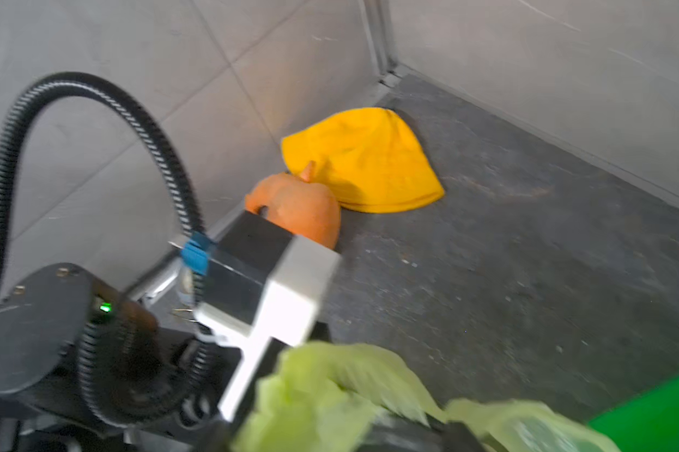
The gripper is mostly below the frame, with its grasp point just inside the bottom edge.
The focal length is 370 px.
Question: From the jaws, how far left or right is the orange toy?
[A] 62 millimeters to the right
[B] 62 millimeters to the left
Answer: B

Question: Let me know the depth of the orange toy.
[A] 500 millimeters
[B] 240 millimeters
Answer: A

